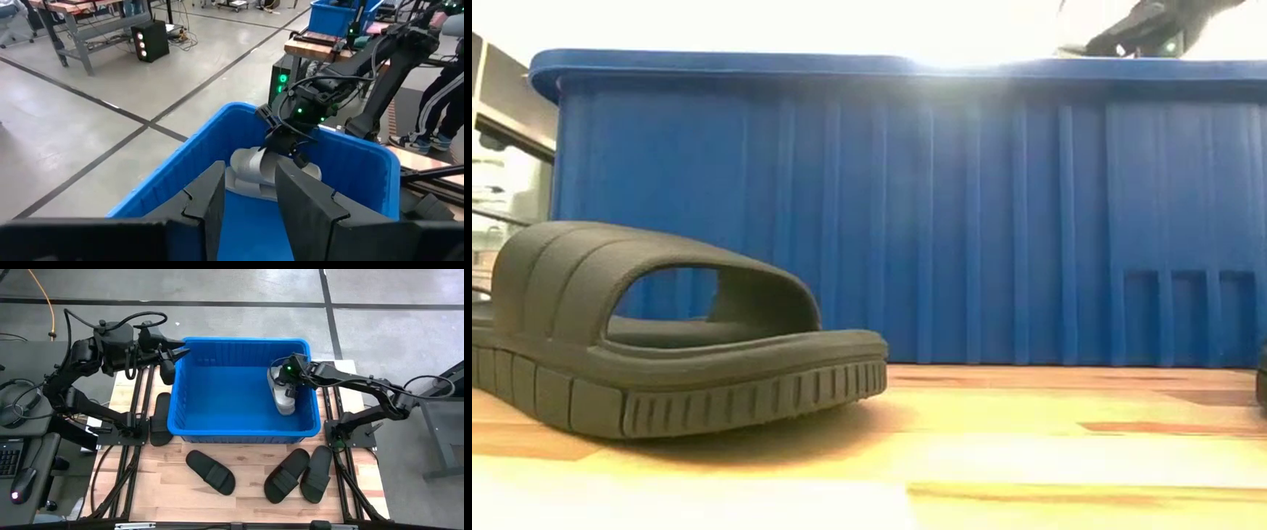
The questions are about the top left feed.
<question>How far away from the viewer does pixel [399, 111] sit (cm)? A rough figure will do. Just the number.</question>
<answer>245</answer>
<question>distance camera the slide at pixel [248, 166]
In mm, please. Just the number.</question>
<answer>602</answer>
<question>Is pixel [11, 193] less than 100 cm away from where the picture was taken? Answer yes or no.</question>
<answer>no</answer>
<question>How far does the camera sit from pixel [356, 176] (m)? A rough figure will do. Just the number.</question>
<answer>0.59</answer>
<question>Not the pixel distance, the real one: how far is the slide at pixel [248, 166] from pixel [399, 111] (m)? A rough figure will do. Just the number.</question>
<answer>2.54</answer>
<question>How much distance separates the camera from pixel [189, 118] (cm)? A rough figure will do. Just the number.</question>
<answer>234</answer>
